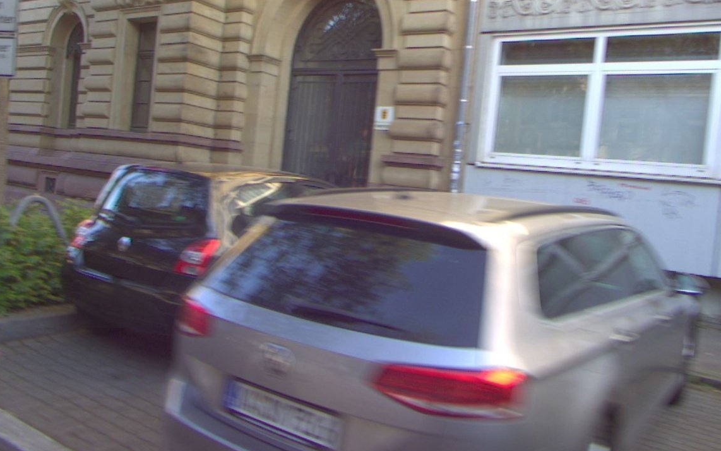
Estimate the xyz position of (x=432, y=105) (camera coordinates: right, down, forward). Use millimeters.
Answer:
(1106, -1781, 9537)

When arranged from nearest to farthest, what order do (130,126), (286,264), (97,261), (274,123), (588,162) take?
(286,264)
(97,261)
(588,162)
(274,123)
(130,126)

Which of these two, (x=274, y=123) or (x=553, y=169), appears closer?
(x=553, y=169)

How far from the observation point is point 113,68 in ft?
42.1

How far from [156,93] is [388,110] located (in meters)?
4.81

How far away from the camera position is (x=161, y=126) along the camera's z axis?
11.9 m

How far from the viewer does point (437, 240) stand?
7.56ft

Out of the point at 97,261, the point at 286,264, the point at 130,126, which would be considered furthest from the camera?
the point at 130,126

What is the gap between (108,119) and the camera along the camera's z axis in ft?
42.3

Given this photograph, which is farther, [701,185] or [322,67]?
[322,67]

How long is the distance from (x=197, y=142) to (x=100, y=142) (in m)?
2.52

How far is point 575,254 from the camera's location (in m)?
2.78

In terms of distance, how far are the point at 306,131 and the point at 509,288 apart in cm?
1190

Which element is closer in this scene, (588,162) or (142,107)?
(588,162)

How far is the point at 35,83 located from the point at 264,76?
265 inches

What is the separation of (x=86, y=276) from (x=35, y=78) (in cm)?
1235

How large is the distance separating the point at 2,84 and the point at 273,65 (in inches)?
261

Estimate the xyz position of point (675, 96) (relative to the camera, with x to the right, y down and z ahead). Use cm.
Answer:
(418, -165, 805)

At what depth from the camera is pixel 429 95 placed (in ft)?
31.2

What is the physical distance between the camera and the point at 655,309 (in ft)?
11.5

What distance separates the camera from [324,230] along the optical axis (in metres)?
2.53

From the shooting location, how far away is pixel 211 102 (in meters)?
12.1

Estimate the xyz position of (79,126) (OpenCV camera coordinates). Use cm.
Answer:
(-621, -211, 1406)
